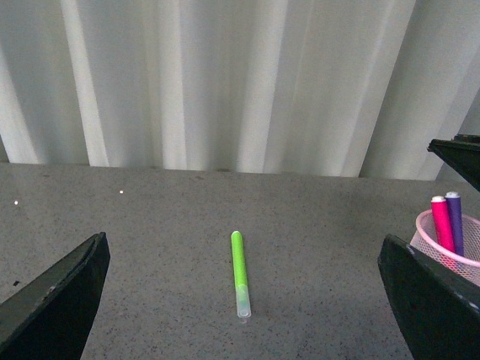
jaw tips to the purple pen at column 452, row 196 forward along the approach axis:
8.8 inches
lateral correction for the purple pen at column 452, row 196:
right
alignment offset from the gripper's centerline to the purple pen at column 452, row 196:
10.0 inches right, then 5.1 inches down
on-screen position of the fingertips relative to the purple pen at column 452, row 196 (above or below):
below
